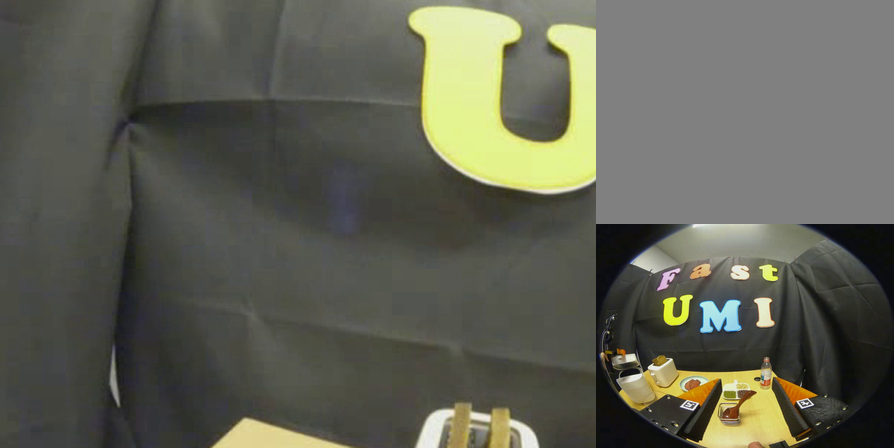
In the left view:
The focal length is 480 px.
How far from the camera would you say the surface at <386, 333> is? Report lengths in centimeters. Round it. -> It's 69cm away.
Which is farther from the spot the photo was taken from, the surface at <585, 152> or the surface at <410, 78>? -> The surface at <410, 78> is the farther one.
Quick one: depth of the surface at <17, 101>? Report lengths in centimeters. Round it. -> It's roughly 64cm from the lens.
